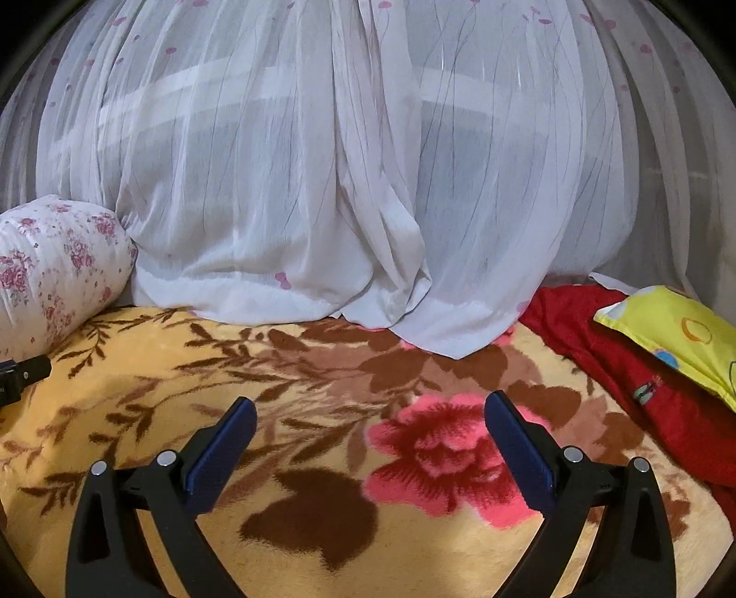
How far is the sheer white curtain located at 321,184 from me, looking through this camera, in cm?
about 36.6 cm
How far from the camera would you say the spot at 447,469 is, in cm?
about 21.6 cm
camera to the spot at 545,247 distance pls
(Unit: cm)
about 35.3 cm
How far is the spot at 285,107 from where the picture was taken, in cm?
about 34.4 cm
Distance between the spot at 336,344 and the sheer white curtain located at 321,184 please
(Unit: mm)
about 233 mm
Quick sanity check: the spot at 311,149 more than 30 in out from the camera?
no
